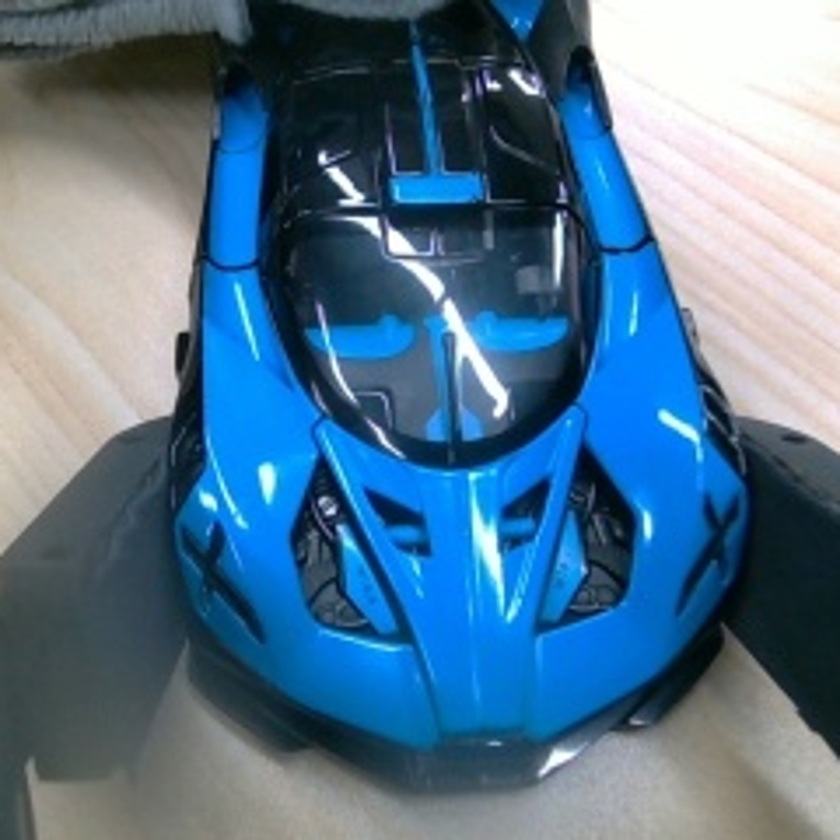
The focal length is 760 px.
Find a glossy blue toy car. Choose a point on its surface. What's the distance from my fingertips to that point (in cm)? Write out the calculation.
Where the fingertips would meet: at (444, 463), depth ≈ 11.2 cm
Glossy blue toy car: at (453, 453), depth ≈ 7.7 cm
Forward = object depth − fingertip depth = 7.7 − 11.2 = -3.5 cm
Right of the fingertips ≈ -0.2 cm
Down from the fingertips ≈ -0.3 cm
Total distance = √(forward² + right² + down²) = √((-3.5)² + (-0.2)² + (-0.3)²) = 3.5 cm
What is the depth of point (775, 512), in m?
0.076
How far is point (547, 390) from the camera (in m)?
0.080
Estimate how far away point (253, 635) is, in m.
0.072
